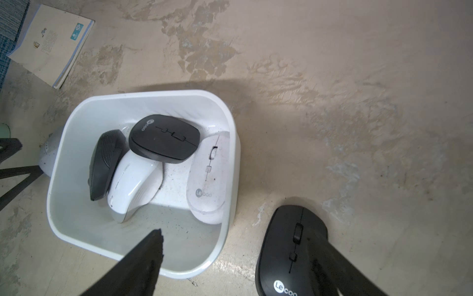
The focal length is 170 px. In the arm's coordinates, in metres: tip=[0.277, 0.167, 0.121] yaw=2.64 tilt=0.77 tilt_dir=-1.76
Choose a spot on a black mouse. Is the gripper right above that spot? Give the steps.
Black mouse: at (286, 253)
Spot straight below the gripper: (261, 217)
Error right in the picture ≈ 0.027 m
Error up in the picture ≈ -0.026 m
Picture right, in the arm's axes = (cos(yaw), sin(yaw)) = (cos(2.64), sin(2.64)) = (-0.877, 0.481)
Picture up, in the arm's axes = (-sin(yaw), cos(yaw)) = (-0.481, -0.877)
Move = error right * picture right + error up * picture up = 0.027 * (-0.877, 0.481) + (-0.026) * (-0.481, -0.877) = (-0.011, 0.036) m
Target = tip + move = (0.277, 0.167) + (-0.011, 0.036) = (0.266, 0.203) m
Length of the move = sqrt((-0.011)^2 + 0.036^2) = 0.038 m
Lined up (within 0.02 m)? 0.038 >= 0.02, so no
